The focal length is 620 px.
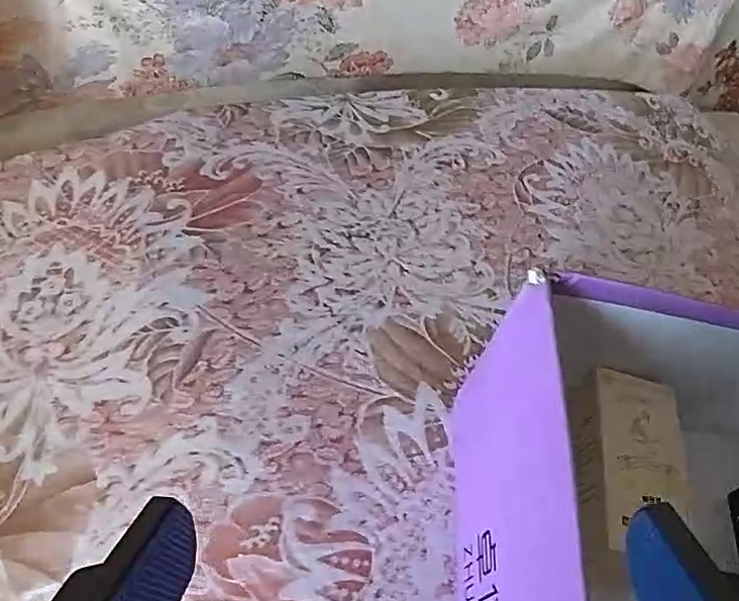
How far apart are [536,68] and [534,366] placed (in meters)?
0.724

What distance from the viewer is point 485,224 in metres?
0.425

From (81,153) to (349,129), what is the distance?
199 mm

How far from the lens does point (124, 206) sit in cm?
37.4

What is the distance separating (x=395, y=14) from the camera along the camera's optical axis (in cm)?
67.0

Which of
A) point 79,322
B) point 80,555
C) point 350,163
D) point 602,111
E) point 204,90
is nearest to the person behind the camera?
point 80,555

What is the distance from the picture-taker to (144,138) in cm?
41.5

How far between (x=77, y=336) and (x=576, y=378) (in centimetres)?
26.1

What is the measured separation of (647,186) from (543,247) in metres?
0.161

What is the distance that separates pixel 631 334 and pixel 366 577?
0.542 ft

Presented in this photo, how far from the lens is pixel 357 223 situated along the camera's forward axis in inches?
15.76

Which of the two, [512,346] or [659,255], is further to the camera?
[659,255]

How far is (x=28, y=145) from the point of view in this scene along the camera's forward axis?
595 millimetres

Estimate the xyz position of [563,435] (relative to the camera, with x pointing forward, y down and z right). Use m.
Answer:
(0.192, 0.044, 0.063)

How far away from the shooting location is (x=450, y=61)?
760mm

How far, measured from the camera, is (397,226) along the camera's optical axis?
40.6cm

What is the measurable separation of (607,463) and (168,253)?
267mm

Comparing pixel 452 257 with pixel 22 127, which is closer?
pixel 452 257

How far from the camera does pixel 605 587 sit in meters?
0.272

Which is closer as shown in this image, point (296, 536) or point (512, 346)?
point (512, 346)

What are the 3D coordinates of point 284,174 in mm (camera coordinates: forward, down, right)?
(417, -86, -58)

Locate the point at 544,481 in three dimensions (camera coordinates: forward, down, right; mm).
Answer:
(199, 61, 59)

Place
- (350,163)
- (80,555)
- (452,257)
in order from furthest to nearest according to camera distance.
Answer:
1. (350,163)
2. (452,257)
3. (80,555)
